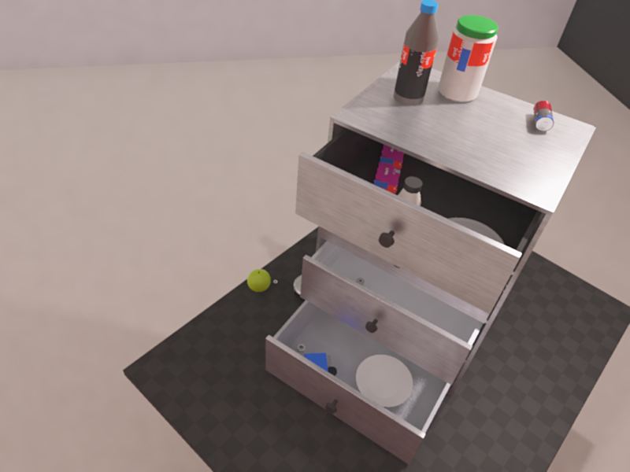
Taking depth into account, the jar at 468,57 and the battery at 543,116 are 0.6 feet apart.
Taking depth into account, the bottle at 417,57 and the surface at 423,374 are 2.6 feet apart.
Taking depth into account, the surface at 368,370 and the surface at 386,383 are 0.2 feet apart.
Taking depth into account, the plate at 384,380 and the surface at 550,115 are 2.4 feet apart.
